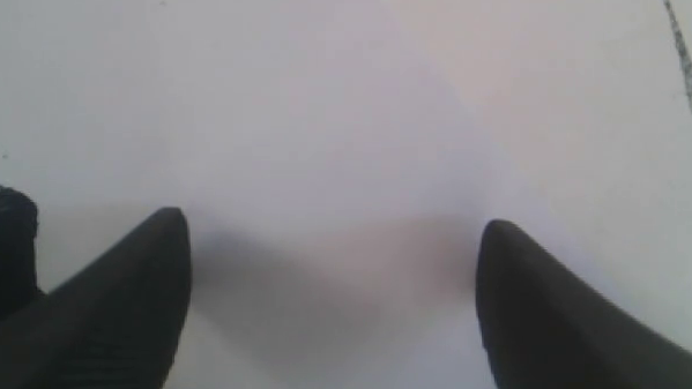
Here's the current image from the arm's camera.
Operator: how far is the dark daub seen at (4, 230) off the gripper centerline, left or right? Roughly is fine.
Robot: 7cm to the left
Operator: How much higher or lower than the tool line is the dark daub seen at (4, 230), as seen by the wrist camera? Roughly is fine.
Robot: 1cm up
